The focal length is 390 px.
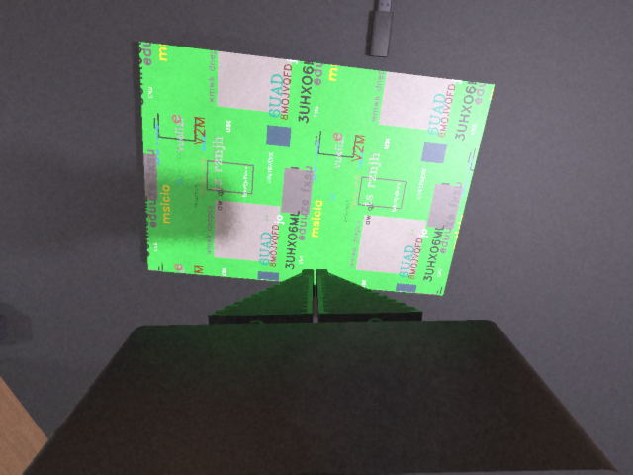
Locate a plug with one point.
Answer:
[381, 30]

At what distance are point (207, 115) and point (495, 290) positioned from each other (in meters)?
0.240

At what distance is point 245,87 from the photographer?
228 mm

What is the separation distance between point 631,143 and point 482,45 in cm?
12.5

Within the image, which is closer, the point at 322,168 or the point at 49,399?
the point at 322,168

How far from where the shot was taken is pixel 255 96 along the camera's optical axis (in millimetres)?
230

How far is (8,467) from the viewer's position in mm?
1370

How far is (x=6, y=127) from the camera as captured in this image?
0.245 metres

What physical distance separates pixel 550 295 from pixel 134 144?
320 millimetres

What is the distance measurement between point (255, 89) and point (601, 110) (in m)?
0.224

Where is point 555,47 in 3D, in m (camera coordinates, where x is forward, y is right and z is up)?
(0.238, 0.148, 0.117)

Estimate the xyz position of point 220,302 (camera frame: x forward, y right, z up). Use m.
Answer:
(0.291, -0.073, -0.049)

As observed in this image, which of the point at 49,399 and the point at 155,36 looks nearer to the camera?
the point at 155,36

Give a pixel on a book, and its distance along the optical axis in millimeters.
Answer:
(305, 167), 245 millimeters

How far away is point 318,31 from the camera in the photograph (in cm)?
23.2

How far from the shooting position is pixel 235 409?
2.98 inches

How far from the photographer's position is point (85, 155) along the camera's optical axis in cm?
25.2

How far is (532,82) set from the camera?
0.803 ft

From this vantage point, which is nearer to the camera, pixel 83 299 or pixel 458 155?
pixel 458 155
